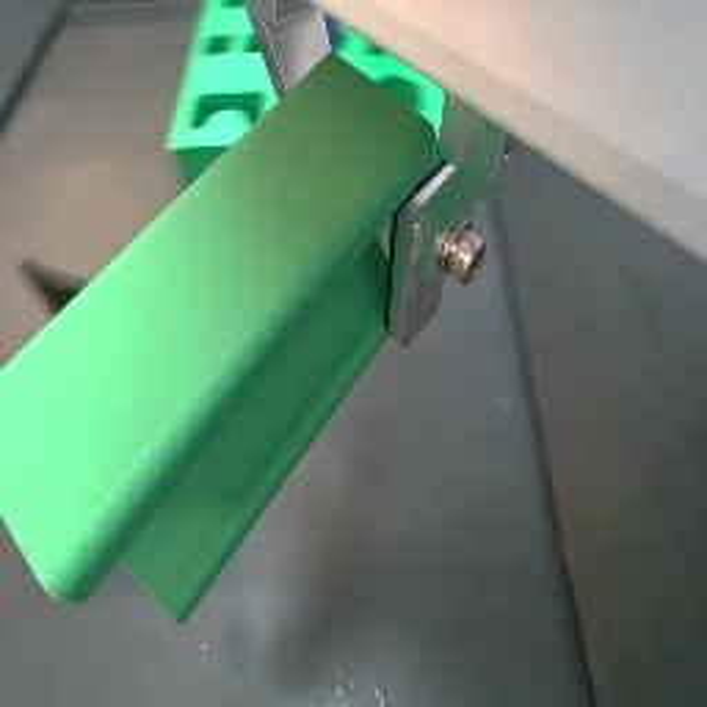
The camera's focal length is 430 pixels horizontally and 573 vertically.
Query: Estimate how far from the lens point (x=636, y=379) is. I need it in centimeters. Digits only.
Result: 24.1
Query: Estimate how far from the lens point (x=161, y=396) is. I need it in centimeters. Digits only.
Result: 9.0
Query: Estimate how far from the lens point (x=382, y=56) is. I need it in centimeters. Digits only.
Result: 39.7
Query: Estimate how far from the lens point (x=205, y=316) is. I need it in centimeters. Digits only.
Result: 9.6
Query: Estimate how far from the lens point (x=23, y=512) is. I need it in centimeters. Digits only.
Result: 8.1
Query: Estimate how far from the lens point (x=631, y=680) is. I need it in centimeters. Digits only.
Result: 20.6
